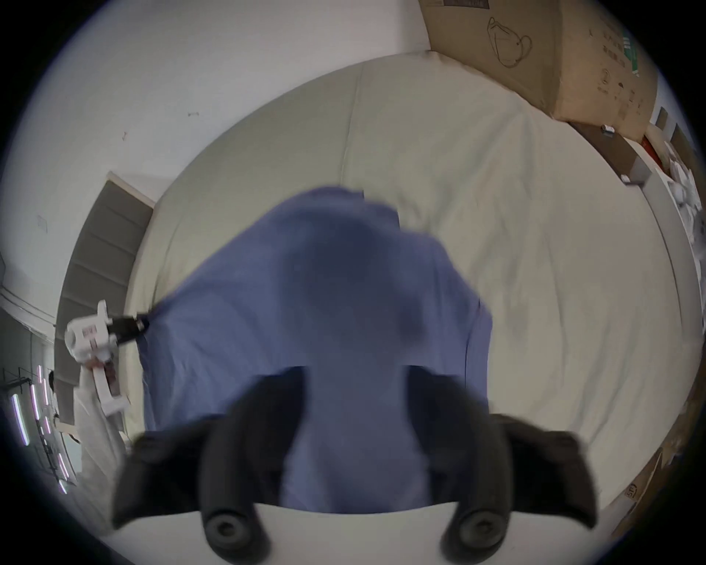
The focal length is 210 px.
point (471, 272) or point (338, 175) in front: point (471, 272)
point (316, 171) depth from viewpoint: 10.5 inches
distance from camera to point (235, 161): 15.6 inches
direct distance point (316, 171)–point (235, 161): 11.8 inches
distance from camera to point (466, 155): 7.8 inches
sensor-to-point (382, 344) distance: 6.7 inches
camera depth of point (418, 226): 7.5 inches
